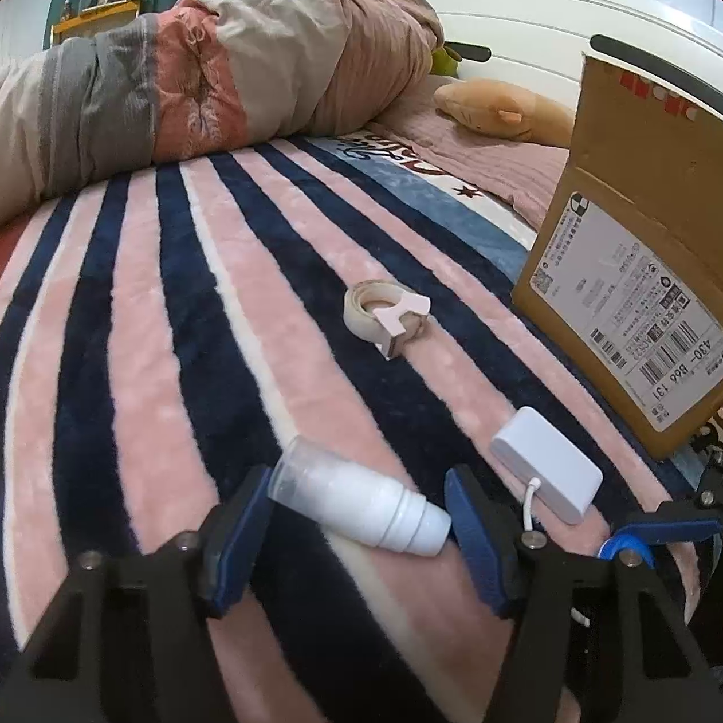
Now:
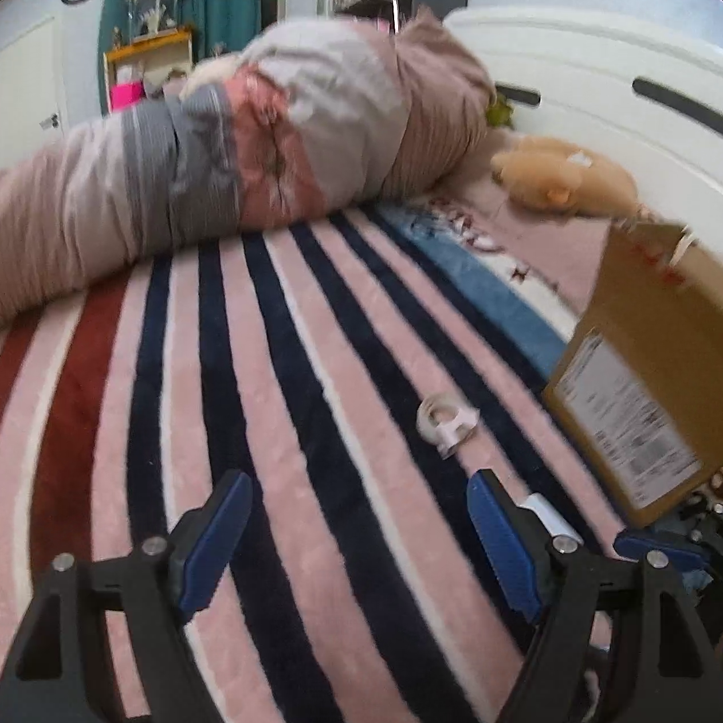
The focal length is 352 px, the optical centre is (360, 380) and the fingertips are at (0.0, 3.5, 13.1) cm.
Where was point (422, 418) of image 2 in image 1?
[351, 307]
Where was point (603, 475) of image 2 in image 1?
[609, 390]
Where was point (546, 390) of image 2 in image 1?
[516, 290]
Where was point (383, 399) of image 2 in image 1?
[297, 291]
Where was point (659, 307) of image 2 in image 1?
[663, 143]
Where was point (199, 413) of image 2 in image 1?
[62, 325]
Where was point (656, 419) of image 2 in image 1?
[678, 296]
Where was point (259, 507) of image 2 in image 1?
[106, 435]
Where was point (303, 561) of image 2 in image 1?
[163, 516]
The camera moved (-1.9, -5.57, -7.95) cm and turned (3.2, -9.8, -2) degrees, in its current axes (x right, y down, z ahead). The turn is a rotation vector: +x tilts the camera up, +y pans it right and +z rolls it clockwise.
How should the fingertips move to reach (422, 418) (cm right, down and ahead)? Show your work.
In image 1: (351, 307)
Lens distortion: small
Without the rotation = (351, 307) rotated by (-3.2, 9.8, 2) degrees = (414, 327)
Parallax in y = 327 - 418 = -91 px
Pixels from centre = 327 - 380 = -53 px
Depth = (focal length · move down - pixels from centre · move ahead) / parallax = (352 · (-5.57) - (-53) · (-7.95)) / (-91) = (-1960.64 - 421.35) / (-91) = -2381.99 / (-91) = 26.2 cm
Right of the camera = (x - centre x) · depth / focal length = (422 - 360) · 26.2 / 352 = 4.6 cm
Down from the camera = (y - centre y) · depth / focal length = (418 - 380) · 26.2 / 352 = 2.8 cm
Offset = (right, down, depth) - fingertips = (4.6, 2.8, 26.2) - (0.0, 3.5, 13.1) = (4.6, -0.7, 13.1) cm
Between the fingers? no
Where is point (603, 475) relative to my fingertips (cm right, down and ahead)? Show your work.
In image 1: (609, 390)
Lens distortion: too large to triangulate
Depth by eye ≈ 23.1 cm
Right of the camera ≈ 19.9 cm
Down from the camera ≈ 7.8 cm
Offset = (right, down, depth) - fingertips = (19.9, 7.8, 23.1) - (0.0, 3.5, 13.1) = (19.9, 4.3, 10.0) cm
Between the fingers? no
